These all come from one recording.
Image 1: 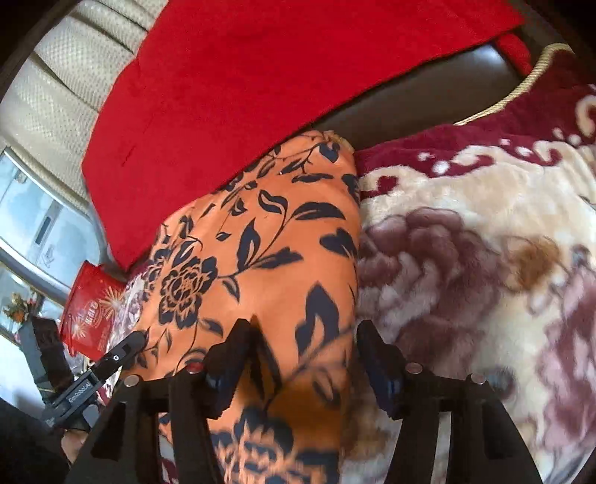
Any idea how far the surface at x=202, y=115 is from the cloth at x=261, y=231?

9.9 inches

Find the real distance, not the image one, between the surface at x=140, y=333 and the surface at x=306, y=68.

13.5 inches

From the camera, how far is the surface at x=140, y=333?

7.5 inches

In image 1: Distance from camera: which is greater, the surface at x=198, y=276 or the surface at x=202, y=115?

The surface at x=202, y=115

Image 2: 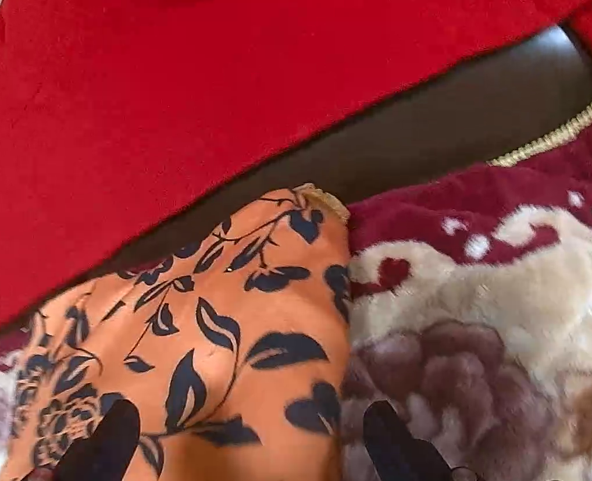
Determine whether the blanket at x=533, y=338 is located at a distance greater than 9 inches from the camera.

No

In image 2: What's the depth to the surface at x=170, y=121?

10.5 inches

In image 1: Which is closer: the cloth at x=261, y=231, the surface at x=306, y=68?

The cloth at x=261, y=231

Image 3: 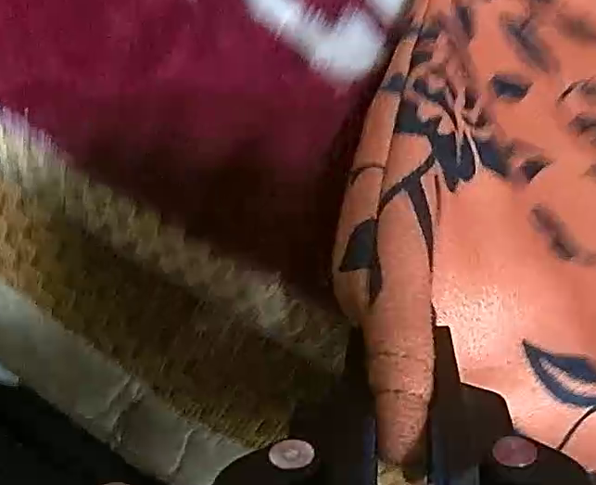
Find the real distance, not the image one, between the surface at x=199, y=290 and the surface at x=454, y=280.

2.6 inches

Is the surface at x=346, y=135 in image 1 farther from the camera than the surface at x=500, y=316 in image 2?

Yes

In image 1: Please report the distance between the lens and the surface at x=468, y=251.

4.4 inches

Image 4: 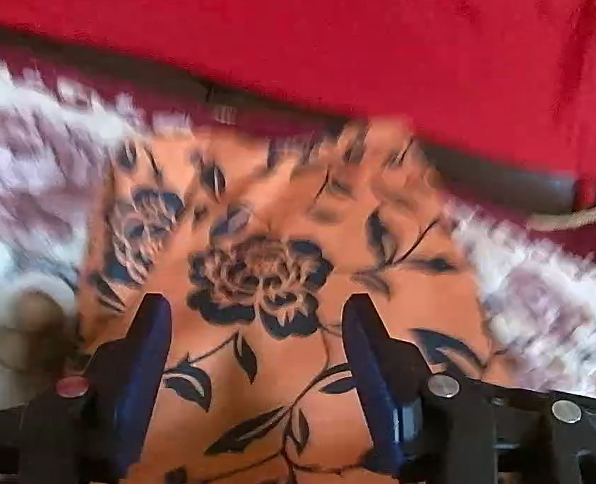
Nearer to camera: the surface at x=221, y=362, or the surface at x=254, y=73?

The surface at x=221, y=362

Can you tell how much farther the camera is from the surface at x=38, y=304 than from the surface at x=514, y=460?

5.0 inches

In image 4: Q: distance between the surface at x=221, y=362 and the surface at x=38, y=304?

4.1 inches

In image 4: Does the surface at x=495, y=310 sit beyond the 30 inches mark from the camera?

No

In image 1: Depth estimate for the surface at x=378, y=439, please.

3.6 inches

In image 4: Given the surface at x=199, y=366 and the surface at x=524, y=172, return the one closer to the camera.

The surface at x=199, y=366

